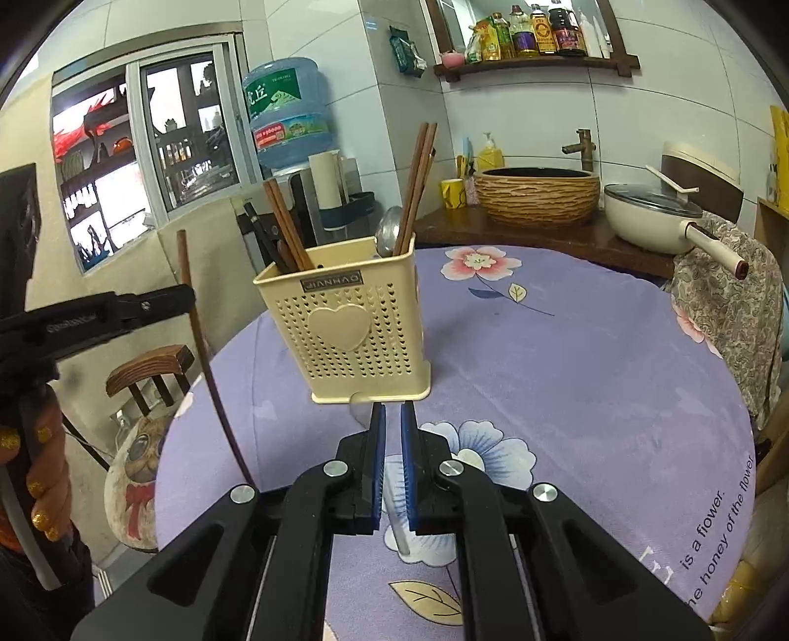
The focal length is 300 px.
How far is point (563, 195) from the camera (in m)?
0.595
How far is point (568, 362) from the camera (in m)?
0.298
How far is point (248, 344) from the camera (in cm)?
46.3
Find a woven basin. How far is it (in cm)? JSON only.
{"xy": [538, 195], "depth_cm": 61.7}
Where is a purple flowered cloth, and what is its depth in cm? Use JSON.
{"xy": [567, 385], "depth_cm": 27.1}
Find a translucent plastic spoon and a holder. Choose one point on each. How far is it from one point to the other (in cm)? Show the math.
Translucent plastic spoon: pixel (398, 530), depth ≈ 19.4 cm
Holder: pixel (355, 321), depth ≈ 25.8 cm
Gap across the image ≈ 16.3 cm
Depth gap = 25.8 - 19.4 = 6.4 cm
Straight-line distance = √(gap across the image² + depth gap²) = √(16.3² + 6.4²) = 17.5 cm
